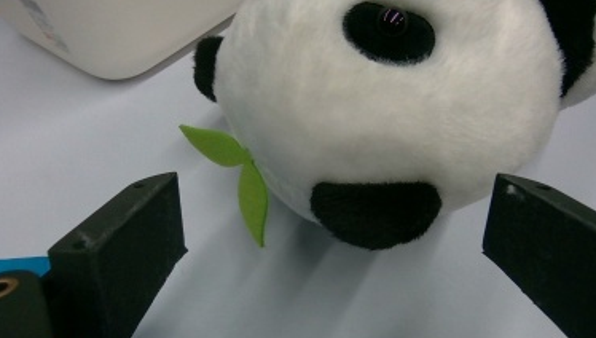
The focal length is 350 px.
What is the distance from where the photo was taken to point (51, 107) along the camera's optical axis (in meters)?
0.241

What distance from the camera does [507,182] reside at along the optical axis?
3.41 inches

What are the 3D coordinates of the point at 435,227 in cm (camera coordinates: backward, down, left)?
(-17.0, 2.9, -6.8)

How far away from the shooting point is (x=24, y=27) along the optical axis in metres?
0.248

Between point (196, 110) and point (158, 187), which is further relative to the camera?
point (196, 110)

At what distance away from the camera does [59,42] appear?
22.5cm

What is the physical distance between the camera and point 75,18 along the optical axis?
0.202 metres

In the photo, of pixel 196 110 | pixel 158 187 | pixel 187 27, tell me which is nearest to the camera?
pixel 158 187

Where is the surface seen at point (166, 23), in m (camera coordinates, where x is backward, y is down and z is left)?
(-0.241, -0.102, 0.092)

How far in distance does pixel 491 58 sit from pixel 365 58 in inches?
1.46

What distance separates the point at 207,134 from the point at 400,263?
104mm

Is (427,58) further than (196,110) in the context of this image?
No

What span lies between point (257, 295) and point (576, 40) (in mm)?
163

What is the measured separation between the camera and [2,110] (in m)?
0.242

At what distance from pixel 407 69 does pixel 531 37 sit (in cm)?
3.9

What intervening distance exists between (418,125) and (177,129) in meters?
0.164

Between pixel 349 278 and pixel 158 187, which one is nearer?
pixel 158 187

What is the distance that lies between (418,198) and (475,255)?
0.078 metres

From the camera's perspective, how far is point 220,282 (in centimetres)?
16.0

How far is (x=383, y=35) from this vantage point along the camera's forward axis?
0.342ft

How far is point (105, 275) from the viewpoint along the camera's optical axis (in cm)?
6.6

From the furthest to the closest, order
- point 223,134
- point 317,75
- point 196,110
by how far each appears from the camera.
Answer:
point 196,110 > point 223,134 > point 317,75

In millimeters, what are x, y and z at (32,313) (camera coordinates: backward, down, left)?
(-55, 23, 42)
